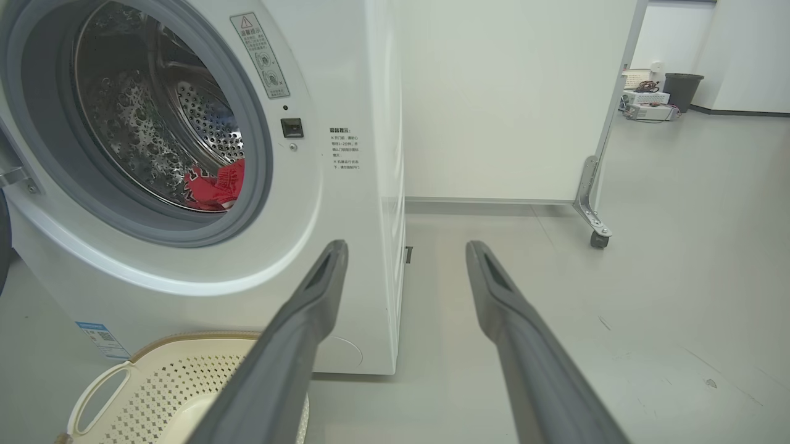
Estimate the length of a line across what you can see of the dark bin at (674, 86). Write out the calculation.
Real span ≈ 22.2 cm
Endpoints: (665, 82), (693, 95)
Apparent span = sqrt((693 - 665)^2 + (95 - 82)^2) = 31 px
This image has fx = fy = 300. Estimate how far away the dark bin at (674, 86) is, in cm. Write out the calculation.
Distance from the camera = focal length * real span / apparent span = 300 * 22.2 / 31 = 214.8 cm
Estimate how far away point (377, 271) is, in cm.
39.9
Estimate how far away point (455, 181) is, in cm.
97.4
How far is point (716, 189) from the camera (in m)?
1.161
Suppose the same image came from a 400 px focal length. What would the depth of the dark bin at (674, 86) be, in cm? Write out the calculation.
Distance from the camera = focal length * real span / apparent span = 400 * 22.2 / 31 = 286.5 cm
